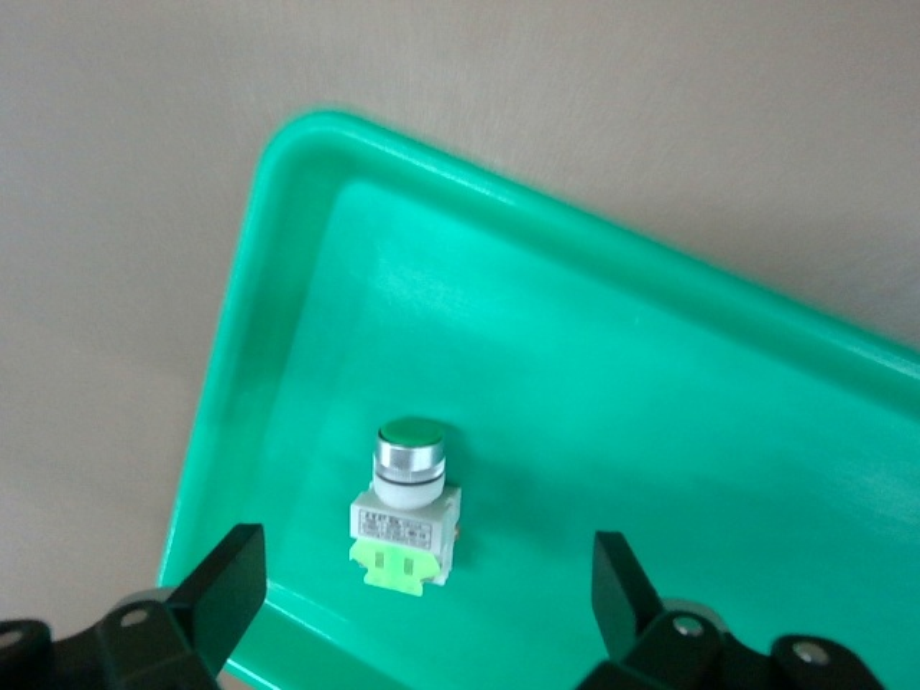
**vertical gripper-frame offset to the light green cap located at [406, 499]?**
Approximately 0.3 centimeters up.

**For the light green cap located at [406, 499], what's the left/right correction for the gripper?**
Roughly 1.1 centimeters to the left for the light green cap located at [406, 499].

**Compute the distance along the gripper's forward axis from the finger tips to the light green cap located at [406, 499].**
Something like 4.3 centimeters.

